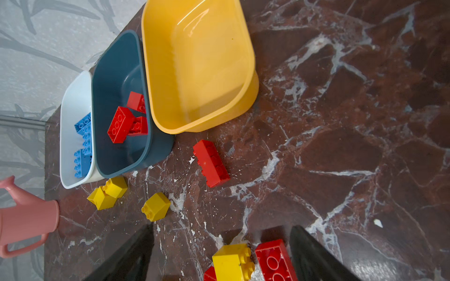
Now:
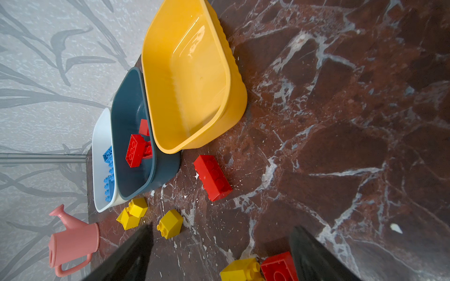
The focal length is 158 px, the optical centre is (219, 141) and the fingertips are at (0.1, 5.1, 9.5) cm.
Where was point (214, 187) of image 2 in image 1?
[215, 173]
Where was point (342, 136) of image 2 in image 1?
[344, 140]
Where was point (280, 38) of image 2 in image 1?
[299, 37]
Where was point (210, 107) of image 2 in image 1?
[214, 92]
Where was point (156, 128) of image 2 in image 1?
[155, 104]
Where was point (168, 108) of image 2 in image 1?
[167, 85]
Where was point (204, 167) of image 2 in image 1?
[205, 152]
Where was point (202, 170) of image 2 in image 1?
[202, 155]
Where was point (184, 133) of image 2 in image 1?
[182, 115]
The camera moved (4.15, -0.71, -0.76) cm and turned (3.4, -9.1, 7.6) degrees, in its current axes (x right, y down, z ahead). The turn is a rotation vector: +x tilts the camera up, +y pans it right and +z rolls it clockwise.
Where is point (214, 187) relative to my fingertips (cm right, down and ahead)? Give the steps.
Match in image 1: (215, 173)
Lens distortion: small
With the camera's turn undone = (215, 173) rotated by (-3.4, 9.1, -7.6) degrees = (245, 182)
Disparity in x = 245 − 214 = 31 px
Pixels from centre = 245 − 219 = 26 px
Depth = (focal length × move right − pixels from centre × move ahead) ÷ disparity = (158 × 4.15 − 26 × (-0.76)) ÷ 31 = (655.7 − (-19.76)) ÷ 31 = 675.46 ÷ 31 = 21.8 cm
Right of the camera ≈ -0.7 cm
Down from the camera ≈ 5.9 cm
From the fingertips = (right, down, depth) − fingertips = (-0.7, 5.9, 21.8) − (0.1, 5.1, 9.5) = (-0.8, 0.8, 12.3) cm
Would the fingertips close on that exact spot? no
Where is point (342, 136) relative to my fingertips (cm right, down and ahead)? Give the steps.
Match in image 1: (344, 140)
Lens distortion: small
With the camera's turn undone = (344, 140) rotated by (-3.4, 9.1, -7.6) degrees = (390, 129)
Disparity in x = 390 − 342 = 48 px
Pixels from centre = 390 − 219 = 171 px
Depth = (focal length × move right − pixels from centre × move ahead) ÷ disparity = (158 × 4.15 − 171 × (-0.76)) ÷ 48 = (655.7 − (-129.96)) ÷ 48 = 785.66 ÷ 48 = 16.4 cm
Right of the camera = (x − centre x) × depth ÷ focal length = (342 − 219) × 16.4 ÷ 158 = 12.8 cm
Down from the camera = (y − centre y) × depth ÷ focal length = (136 − 141) × 16.4 ÷ 158 = -0.5 cm
From the fingertips = (right, down, depth) − fingertips = (12.8, -0.5, 16.4) − (0.1, 5.1, 9.5) = (12.7, -5.6, 6.9) cm
Would the fingertips close on that exact spot? no
